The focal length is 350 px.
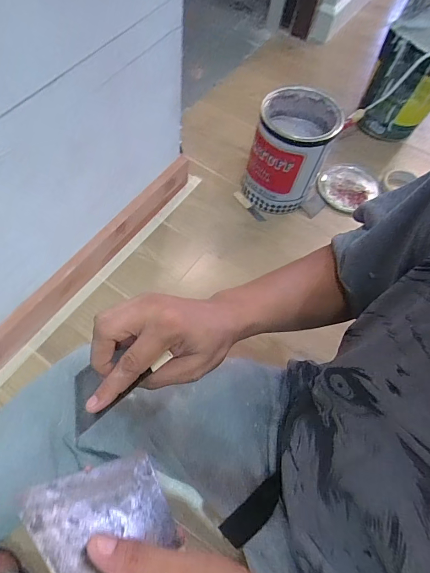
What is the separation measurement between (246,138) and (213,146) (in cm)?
9.1

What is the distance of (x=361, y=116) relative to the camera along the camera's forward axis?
989 millimetres

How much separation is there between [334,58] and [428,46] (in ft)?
1.183

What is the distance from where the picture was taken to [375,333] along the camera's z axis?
0.341m

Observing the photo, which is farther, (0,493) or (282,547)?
(0,493)

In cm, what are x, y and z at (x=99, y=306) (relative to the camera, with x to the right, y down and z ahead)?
(-24.0, 4.4, 69.9)

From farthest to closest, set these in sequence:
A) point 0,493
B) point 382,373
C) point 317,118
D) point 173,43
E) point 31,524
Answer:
point 317,118, point 173,43, point 0,493, point 382,373, point 31,524

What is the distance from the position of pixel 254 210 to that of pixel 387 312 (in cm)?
58.8

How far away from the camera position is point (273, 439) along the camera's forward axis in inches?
17.09

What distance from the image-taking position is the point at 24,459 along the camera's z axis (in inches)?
17.07

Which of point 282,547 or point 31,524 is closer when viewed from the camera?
point 31,524

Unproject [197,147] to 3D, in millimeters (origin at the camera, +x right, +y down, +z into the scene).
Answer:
(-53, -364, 961)

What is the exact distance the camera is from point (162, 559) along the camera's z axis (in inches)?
7.88

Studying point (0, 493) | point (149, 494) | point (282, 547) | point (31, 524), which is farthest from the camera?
point (0, 493)

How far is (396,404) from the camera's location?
0.303 metres

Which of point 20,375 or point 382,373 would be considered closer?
point 382,373

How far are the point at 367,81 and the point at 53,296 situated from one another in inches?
38.83

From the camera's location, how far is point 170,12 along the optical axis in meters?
0.539

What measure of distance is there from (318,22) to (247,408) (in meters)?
1.251

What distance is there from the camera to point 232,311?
0.350 meters

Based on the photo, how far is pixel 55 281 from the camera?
649 millimetres

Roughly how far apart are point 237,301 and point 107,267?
46.6 cm

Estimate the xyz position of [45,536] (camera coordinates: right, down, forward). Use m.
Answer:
(-0.104, 0.153, 0.193)
